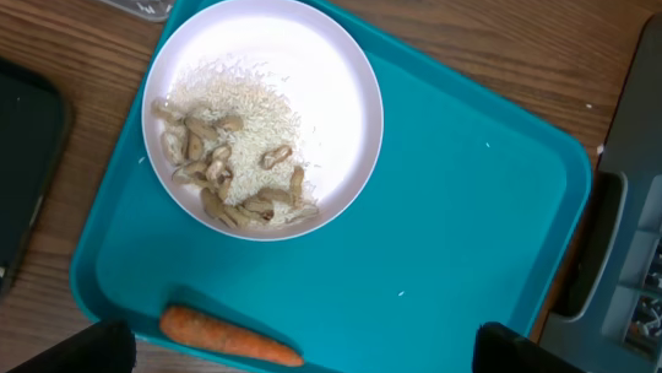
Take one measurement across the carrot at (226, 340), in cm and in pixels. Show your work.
True size ≈ 12.7 cm
Edge pixels: (161, 318), (301, 365)
Size in the image = √((301 - 161)² + (365 - 318)²) = 148 px
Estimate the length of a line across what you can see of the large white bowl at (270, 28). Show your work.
True size ≈ 18.6 cm
Edge pixels: (142, 117), (383, 117)
Size in the image = 383 - 142 = 241 px
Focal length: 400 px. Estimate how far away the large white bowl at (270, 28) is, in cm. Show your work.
Distance = focal length · true size / size in the image = 400 · 18.6 / 241 = 30.9 cm
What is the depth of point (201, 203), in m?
0.31
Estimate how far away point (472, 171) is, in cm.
37.2
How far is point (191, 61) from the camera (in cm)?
30.1
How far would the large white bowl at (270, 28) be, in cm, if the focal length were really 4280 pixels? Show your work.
Distance = focal length · true size / size in the image = 4280 · 18.6 / 241 = 330.3 cm
